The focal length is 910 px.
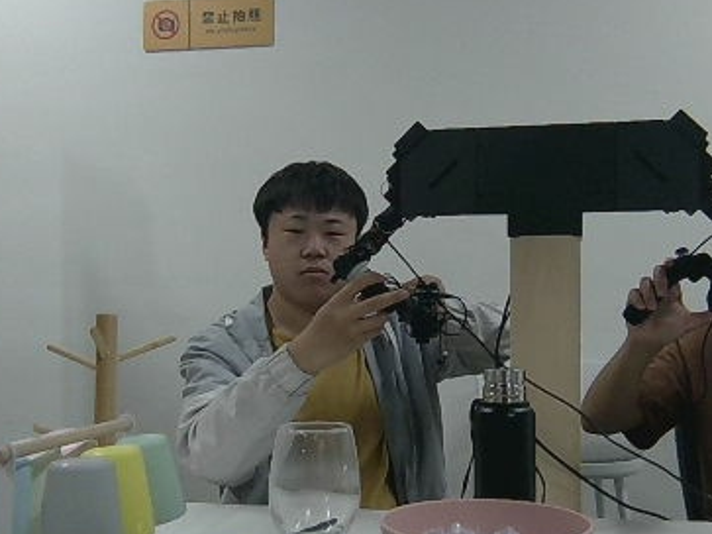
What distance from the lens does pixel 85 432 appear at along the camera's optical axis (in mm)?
913

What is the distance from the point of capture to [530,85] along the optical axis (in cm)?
259.4

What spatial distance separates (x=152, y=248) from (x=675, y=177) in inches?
73.38

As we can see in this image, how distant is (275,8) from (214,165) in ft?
1.63

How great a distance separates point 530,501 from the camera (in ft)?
3.30

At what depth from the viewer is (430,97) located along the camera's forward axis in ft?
8.67

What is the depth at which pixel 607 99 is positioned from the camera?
8.374 ft

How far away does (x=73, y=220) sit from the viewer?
9.190 ft

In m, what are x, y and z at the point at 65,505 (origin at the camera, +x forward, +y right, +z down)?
(0.772, -0.246, 0.202)

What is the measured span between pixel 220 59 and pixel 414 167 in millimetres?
1631

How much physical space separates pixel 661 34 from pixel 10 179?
1970 millimetres

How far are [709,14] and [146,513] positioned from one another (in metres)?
2.23

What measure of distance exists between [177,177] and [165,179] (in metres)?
0.04

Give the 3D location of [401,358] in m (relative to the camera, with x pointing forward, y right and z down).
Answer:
(1.516, 0.075, 0.153)

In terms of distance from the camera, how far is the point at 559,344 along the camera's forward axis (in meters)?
1.22

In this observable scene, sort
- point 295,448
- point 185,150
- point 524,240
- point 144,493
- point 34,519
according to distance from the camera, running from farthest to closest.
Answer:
point 185,150, point 524,240, point 144,493, point 34,519, point 295,448

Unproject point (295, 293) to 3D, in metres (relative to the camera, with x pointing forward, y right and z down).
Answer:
(1.545, -0.103, 0.045)

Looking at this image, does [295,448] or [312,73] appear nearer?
[295,448]

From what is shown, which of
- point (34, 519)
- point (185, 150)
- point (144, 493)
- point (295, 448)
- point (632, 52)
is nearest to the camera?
point (295, 448)

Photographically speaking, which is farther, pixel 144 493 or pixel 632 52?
pixel 632 52

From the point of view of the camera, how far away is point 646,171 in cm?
120.6

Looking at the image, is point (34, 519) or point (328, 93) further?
point (328, 93)

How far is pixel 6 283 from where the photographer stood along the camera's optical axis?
2820mm
